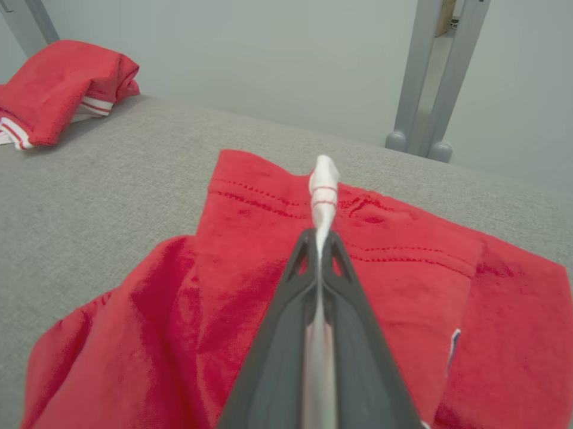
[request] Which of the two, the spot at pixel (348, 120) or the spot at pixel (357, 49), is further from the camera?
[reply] The spot at pixel (348, 120)
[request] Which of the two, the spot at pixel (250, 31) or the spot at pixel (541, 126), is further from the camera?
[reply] The spot at pixel (250, 31)
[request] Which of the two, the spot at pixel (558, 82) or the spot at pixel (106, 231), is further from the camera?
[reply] The spot at pixel (558, 82)
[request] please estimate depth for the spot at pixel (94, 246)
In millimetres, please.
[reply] 220 mm
